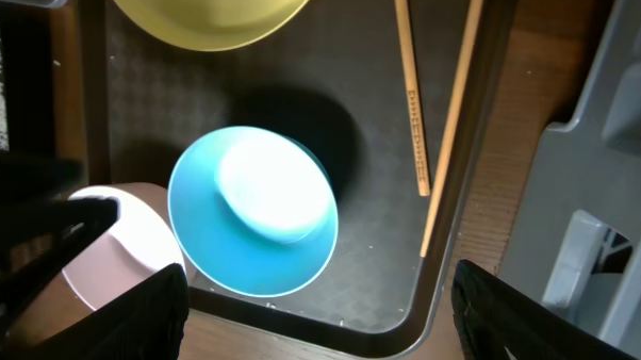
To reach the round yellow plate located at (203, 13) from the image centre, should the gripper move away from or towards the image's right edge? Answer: away from
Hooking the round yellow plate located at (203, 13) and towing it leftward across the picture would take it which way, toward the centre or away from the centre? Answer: away from the centre
